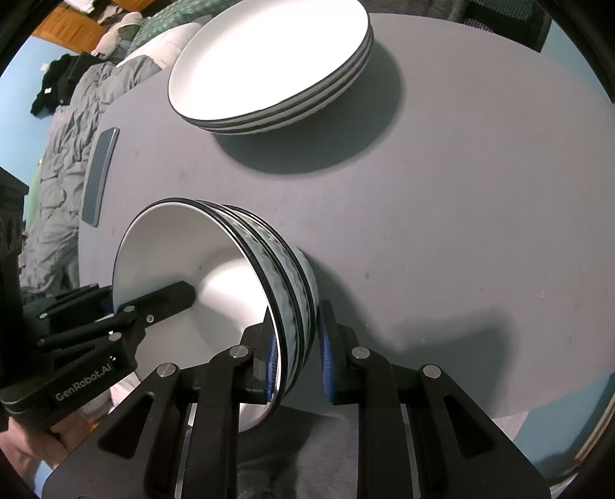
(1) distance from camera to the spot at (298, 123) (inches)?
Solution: approximately 6.2 inches
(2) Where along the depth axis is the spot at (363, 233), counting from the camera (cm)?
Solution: approximately 14.5 centimetres
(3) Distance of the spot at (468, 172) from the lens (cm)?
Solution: approximately 12.2 centimetres
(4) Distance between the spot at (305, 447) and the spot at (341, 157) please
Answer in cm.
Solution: approximately 23.9 centimetres
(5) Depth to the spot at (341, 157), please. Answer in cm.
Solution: approximately 14.9 centimetres
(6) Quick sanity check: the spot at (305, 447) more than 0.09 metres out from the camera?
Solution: yes
